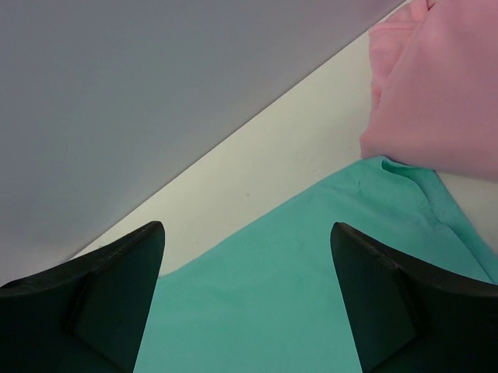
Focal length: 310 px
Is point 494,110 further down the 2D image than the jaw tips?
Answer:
no
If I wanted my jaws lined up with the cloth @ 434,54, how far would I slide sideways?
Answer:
right 6.2 inches
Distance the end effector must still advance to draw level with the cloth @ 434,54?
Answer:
about 6.4 inches
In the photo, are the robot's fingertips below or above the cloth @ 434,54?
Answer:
below
